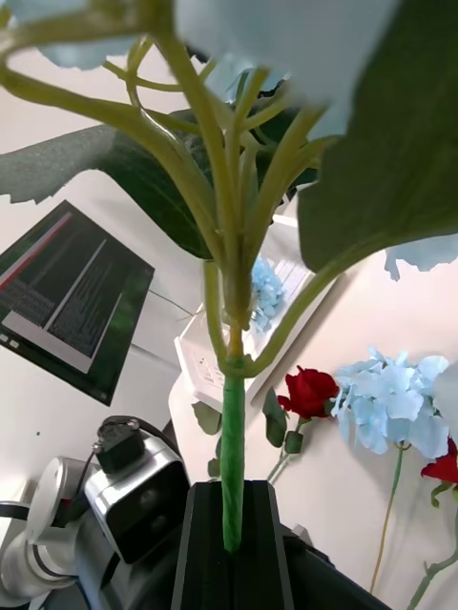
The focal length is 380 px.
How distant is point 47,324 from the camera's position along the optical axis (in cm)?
141.4

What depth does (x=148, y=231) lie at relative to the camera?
7.189 feet

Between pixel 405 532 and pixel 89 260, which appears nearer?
pixel 405 532

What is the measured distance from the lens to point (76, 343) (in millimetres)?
1456

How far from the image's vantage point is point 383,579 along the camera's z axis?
36.8cm

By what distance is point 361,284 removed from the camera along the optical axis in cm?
61.9

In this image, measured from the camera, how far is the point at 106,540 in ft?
0.728

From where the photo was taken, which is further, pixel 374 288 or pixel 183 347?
pixel 183 347

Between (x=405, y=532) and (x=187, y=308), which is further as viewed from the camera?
(x=187, y=308)

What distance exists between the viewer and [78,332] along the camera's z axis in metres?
1.497

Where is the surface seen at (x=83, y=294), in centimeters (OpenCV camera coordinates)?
(-62.0, -5.4, 165.0)

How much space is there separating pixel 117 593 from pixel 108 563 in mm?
26

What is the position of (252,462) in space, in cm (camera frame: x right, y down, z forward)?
(4.7, 26.3, 62.7)

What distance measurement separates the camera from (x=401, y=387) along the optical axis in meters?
0.348

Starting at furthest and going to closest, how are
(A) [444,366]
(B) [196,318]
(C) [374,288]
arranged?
(B) [196,318], (C) [374,288], (A) [444,366]

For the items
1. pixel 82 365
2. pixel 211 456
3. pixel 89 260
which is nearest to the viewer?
pixel 211 456

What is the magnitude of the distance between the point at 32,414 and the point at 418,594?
2.129 m

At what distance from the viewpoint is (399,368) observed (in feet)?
1.202

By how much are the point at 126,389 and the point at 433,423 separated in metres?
2.145

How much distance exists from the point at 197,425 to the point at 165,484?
0.714m

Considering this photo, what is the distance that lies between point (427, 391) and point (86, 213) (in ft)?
6.876

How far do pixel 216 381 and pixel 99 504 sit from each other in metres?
0.608

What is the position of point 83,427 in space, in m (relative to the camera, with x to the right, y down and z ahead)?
(-0.813, 0.702, 2.158)
